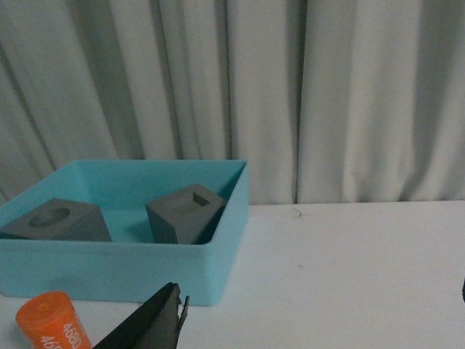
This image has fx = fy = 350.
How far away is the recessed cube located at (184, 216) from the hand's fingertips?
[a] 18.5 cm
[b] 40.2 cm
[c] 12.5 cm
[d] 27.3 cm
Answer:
b
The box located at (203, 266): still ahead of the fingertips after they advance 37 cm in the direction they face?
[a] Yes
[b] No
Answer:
b
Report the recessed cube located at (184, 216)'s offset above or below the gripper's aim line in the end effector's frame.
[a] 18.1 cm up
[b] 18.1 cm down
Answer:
b
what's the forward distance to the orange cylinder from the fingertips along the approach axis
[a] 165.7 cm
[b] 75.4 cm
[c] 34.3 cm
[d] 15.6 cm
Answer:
d
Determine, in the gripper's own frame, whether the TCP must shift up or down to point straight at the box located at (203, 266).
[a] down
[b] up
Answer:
a
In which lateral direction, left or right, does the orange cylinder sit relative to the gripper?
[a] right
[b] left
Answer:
b
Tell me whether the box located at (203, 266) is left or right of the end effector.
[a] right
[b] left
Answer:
b
